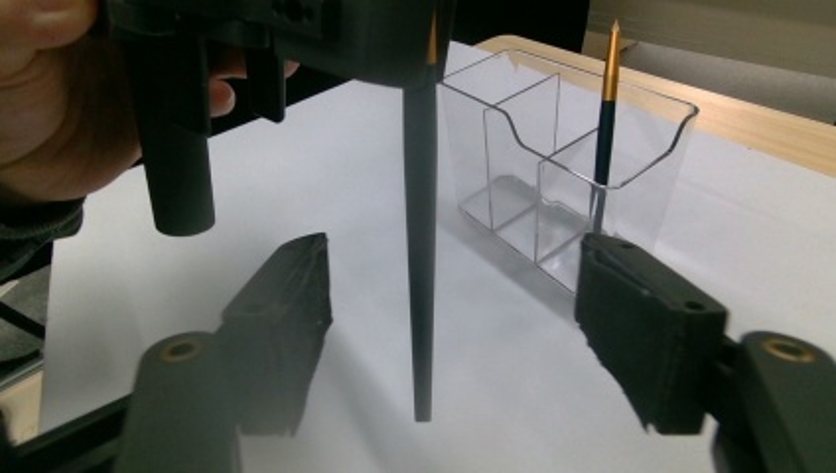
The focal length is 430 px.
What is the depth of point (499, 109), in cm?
22.3
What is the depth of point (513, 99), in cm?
24.5
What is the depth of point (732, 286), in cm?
23.8
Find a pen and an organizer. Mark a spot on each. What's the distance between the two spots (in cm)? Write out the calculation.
Pen: pixel (610, 69), depth ~ 21.9 cm
Organizer: pixel (521, 101), depth ~ 24.9 cm
Offset across the image ~ 3.9 cm
Depth offset = 24.9 - 21.9 = 3.0 cm
Total distance = sqrt(offset across the image**2 + depth offset**2) = sqrt(3.9**2 + 3.0**2) = 4.9 cm
